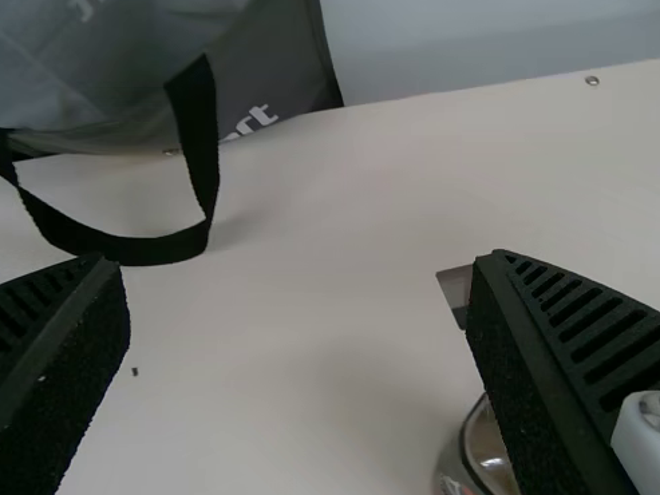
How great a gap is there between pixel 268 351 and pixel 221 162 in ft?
0.608

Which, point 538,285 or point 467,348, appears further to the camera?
point 467,348

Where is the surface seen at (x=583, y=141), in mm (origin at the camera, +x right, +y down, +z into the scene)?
(244, -103, 495)

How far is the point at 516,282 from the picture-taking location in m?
0.106

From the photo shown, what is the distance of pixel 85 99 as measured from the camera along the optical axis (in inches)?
18.29

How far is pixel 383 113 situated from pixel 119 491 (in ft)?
1.256

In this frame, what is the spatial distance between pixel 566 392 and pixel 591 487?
17mm

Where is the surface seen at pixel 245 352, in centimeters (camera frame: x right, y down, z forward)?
(-6.0, 7.4, 37.5)

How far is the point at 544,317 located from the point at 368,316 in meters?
0.300

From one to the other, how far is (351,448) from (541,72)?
70.2 centimetres

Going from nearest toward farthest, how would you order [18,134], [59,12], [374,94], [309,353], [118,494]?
1. [18,134]
2. [118,494]
3. [309,353]
4. [59,12]
5. [374,94]

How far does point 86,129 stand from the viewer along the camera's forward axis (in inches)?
10.80

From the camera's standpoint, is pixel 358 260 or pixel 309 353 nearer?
pixel 309 353

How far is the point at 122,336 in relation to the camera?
11.8 cm

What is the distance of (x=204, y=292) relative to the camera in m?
0.399

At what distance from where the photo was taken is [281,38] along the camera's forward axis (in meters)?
0.350

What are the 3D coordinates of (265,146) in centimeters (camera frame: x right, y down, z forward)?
(-6.0, -9.4, 48.2)

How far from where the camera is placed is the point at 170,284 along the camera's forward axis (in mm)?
402

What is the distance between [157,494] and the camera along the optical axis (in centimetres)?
32.5

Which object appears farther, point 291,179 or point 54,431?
point 291,179

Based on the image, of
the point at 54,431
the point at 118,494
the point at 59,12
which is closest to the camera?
the point at 54,431

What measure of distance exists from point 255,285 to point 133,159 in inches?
6.86

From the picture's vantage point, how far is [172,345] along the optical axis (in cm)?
37.6
